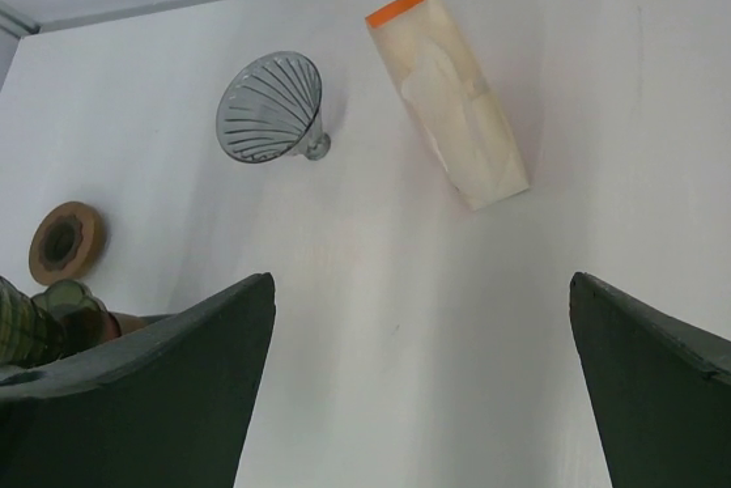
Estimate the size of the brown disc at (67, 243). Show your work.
Real span ≈ 10.2 cm
Endpoints: (34, 277), (98, 213)
Span in the image = √((98 - 34)² + (277 - 213)²) = 91 px
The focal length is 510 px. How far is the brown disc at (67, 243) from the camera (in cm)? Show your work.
Depth = focal length · real span / span in the image = 510 · 10.2 / 91 = 57.2 cm
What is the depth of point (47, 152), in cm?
66.8
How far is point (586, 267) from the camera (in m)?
0.397
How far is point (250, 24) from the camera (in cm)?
61.1
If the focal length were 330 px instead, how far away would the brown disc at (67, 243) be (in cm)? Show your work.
Depth = focal length · real span / span in the image = 330 · 10.2 / 91 = 37.0 cm
